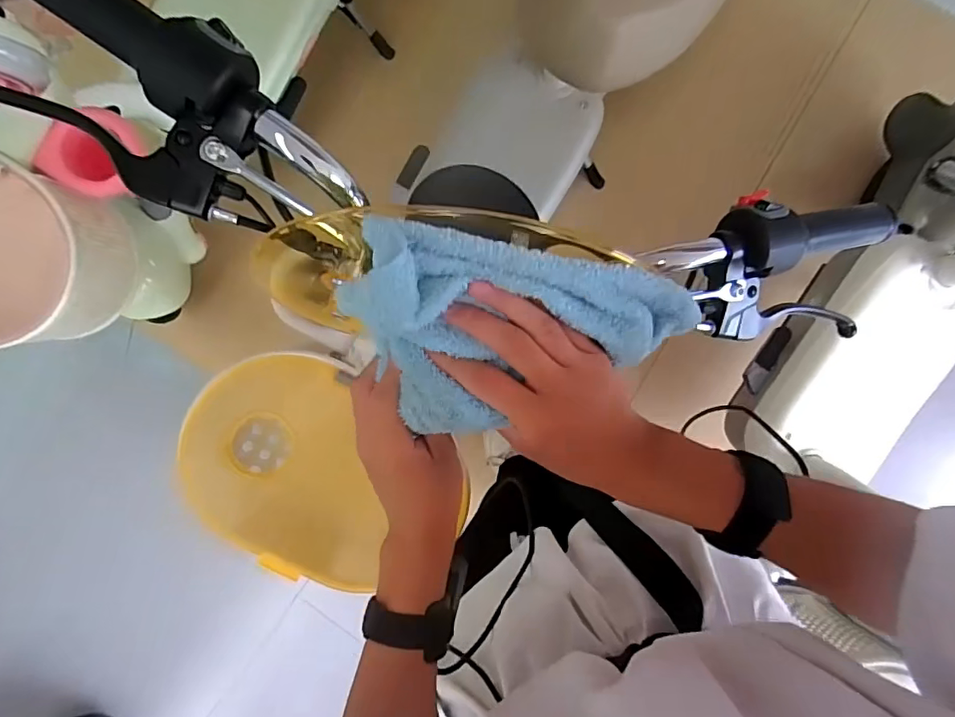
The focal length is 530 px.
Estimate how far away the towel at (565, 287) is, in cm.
28.9
